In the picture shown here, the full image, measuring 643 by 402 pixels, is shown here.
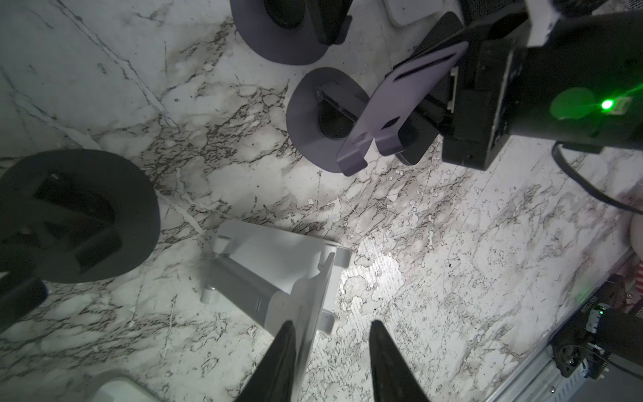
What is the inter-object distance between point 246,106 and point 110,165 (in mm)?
100

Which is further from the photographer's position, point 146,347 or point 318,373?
point 318,373

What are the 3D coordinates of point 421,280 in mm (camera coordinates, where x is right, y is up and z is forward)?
(101, -77, 253)

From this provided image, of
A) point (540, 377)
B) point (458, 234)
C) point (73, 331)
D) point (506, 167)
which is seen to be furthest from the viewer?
point (540, 377)

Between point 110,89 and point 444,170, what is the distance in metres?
0.298

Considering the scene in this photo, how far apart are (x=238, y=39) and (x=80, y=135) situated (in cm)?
12.4

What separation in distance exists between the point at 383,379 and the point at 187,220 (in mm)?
166

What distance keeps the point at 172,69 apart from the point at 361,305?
245 mm

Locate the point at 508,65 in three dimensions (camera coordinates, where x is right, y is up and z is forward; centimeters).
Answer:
(8.4, 6.2, 10.6)

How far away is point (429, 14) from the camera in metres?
0.225

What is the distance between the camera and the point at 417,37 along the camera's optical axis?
230mm

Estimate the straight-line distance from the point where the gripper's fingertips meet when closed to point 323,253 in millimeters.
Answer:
105

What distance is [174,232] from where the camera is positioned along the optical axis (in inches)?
6.65

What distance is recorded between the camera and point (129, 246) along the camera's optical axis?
15.9 centimetres

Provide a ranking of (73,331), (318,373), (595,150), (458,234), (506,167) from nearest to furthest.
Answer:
(595,150)
(73,331)
(318,373)
(458,234)
(506,167)

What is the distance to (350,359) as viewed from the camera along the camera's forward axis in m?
0.228

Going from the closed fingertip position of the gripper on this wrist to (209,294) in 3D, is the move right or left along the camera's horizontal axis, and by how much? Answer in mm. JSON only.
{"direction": "left", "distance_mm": 91}

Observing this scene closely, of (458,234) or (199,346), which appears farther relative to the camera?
(458,234)

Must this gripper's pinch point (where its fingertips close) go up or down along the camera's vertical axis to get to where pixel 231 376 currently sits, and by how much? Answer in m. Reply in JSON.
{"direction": "down", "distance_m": 0.083}

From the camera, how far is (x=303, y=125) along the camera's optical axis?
19.6cm

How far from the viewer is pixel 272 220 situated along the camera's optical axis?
193mm

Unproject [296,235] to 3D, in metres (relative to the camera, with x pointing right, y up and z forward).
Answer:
(-0.029, -0.023, 0.192)

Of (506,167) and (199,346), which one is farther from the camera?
(506,167)

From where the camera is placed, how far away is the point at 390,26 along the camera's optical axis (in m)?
0.218

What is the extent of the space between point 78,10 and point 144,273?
165 mm

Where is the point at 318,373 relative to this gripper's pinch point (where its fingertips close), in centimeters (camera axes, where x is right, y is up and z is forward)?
(-1.1, -9.9, 12.3)

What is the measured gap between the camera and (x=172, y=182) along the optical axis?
16.6cm
